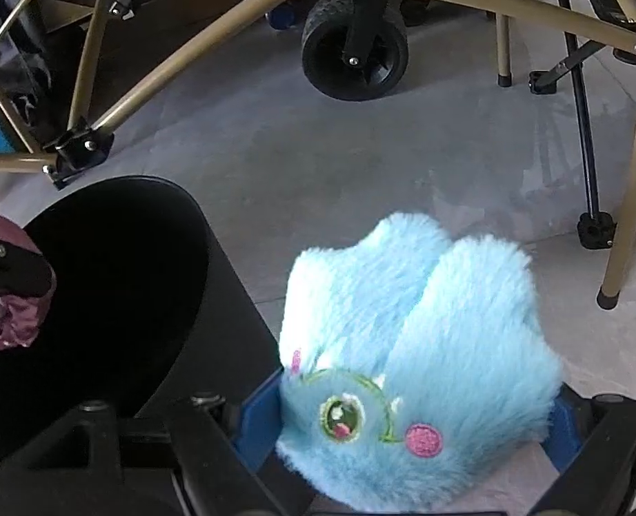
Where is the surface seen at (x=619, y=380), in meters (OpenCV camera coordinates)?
(0.287, 0.122, 0.424)

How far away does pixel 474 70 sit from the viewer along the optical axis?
788 mm

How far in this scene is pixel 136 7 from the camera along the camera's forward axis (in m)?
0.750

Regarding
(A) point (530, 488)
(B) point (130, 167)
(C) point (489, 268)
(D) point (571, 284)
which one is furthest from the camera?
(B) point (130, 167)

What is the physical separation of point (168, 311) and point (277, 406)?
0.355 metres

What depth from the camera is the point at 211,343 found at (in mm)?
256

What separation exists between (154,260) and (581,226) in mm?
451

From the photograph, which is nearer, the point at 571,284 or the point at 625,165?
the point at 571,284

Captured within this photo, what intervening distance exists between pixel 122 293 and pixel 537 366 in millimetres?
390

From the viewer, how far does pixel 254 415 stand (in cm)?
11.0

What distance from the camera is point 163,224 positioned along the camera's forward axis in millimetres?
370

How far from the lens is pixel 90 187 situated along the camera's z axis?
357 mm

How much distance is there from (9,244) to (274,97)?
0.752 meters

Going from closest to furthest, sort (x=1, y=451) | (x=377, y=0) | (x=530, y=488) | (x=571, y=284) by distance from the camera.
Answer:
(x=1, y=451) → (x=530, y=488) → (x=571, y=284) → (x=377, y=0)

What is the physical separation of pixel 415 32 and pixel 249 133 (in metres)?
0.384

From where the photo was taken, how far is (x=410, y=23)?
921mm

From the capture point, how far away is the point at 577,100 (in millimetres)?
525

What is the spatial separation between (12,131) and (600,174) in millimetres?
1096

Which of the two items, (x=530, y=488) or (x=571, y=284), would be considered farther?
(x=571, y=284)

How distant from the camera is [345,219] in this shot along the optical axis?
0.652m

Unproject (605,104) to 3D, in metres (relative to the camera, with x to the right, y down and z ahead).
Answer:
(0.430, -0.238, 0.665)

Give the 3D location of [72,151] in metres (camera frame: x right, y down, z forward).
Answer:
(-0.172, -0.071, 0.322)
